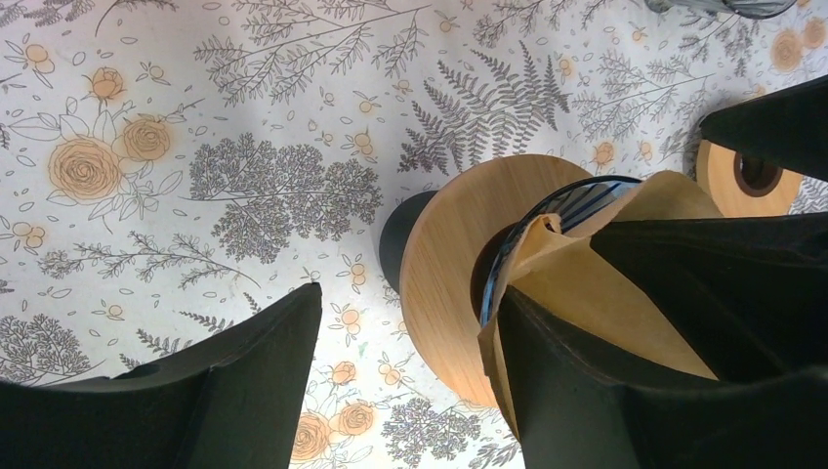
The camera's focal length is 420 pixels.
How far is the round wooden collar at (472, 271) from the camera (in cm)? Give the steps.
Actual size ≈ 10.3 cm
Edge pixels: (432, 370), (520, 155)
Size in pixels = √((520 - 432)² + (370 - 155)²) = 232 px
Distance from the camera = focal length × actual size / size in pixels = 420 × 10.3 / 232 = 18.6 cm
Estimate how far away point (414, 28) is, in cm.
31.1
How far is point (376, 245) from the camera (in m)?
0.32
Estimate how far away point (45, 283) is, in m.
0.26
